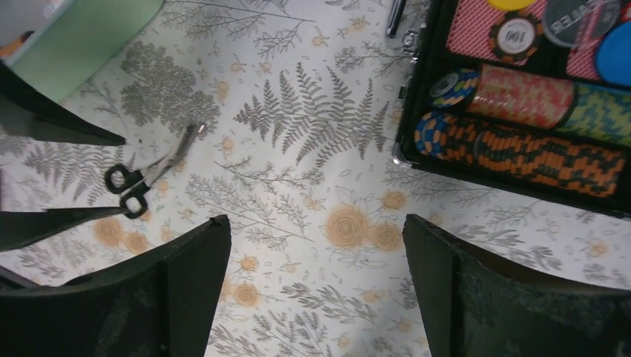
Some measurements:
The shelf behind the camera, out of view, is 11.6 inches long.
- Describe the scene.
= A pale surface printed with ferns and flowers holds a pair of scissors and a black tray of colourful items. A pale green container is partly visible at the top left. Dark gripper fingers reach in from the left and the bottom.
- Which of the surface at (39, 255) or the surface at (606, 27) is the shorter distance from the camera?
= surface at (606, 27)
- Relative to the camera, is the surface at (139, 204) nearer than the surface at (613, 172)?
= no
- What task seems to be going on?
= Picking up the scissors
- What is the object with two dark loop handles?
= Scissors
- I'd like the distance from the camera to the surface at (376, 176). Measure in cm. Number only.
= 32
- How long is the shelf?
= The shelf is 11.6 inches long.
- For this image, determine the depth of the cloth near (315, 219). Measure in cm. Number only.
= 34
